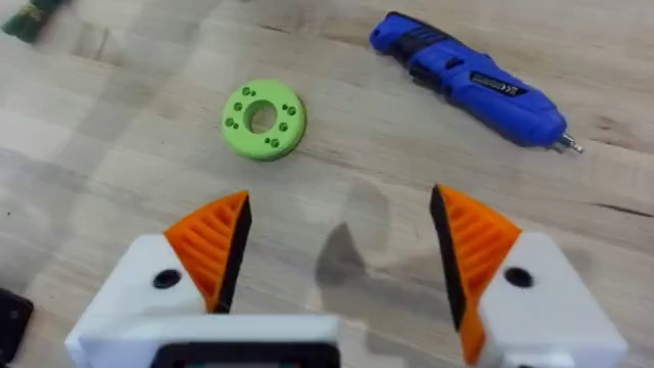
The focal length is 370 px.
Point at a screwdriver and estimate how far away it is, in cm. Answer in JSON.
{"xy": [470, 79], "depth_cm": 35.4}
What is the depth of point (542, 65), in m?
0.389
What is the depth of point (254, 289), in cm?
38.7
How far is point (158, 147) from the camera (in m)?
0.436
